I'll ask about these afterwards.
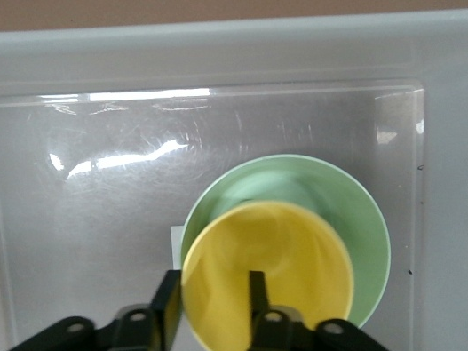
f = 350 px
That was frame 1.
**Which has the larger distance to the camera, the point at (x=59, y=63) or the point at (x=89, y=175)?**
the point at (x=89, y=175)

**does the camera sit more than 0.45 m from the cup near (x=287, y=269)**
no

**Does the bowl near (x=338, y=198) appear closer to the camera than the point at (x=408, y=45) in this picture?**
no

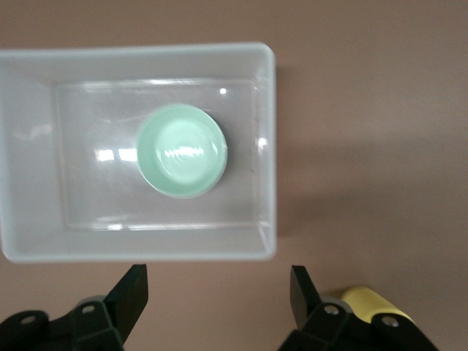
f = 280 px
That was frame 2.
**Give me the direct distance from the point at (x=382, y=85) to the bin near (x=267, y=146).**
about 0.210 m

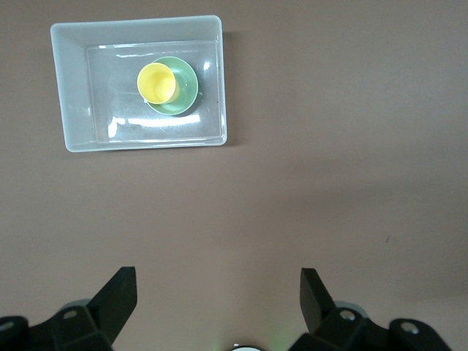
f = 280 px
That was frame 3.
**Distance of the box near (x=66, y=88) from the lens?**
about 0.562 m

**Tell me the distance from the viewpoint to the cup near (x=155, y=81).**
about 0.564 m

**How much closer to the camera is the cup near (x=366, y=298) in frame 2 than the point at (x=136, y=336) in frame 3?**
0.332 m

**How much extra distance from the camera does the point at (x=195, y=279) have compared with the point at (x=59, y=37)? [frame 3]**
about 0.163 m

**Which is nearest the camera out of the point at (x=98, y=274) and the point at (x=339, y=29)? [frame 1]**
the point at (x=339, y=29)

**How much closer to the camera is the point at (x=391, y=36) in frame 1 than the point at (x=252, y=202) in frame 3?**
0.536 m

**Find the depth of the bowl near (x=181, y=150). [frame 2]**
about 0.416 m

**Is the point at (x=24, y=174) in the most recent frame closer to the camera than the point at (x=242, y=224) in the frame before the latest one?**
no

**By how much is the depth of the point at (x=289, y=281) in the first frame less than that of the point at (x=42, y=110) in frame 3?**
0.446 m

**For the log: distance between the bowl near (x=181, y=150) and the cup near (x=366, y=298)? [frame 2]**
about 0.336 m

